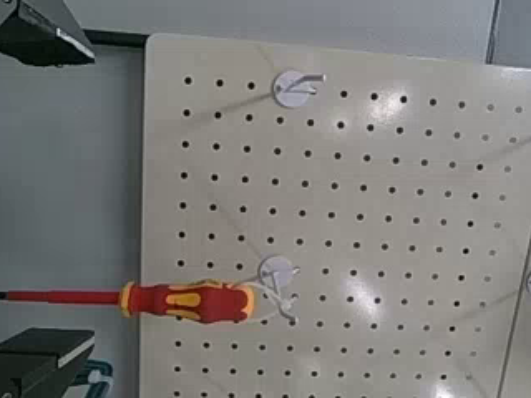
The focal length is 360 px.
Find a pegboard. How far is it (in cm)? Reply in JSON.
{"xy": [375, 183], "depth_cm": 35.3}
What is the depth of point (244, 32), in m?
0.347
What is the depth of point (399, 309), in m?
0.377
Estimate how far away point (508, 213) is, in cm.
36.6
